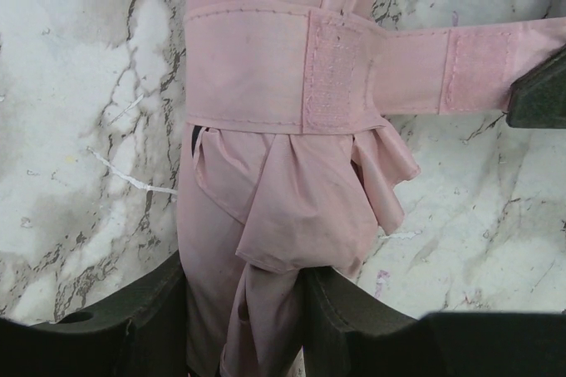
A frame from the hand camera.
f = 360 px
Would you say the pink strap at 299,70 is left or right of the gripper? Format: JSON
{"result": "right"}
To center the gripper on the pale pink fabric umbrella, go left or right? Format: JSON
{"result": "right"}
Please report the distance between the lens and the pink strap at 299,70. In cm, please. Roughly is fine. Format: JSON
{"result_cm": 9}
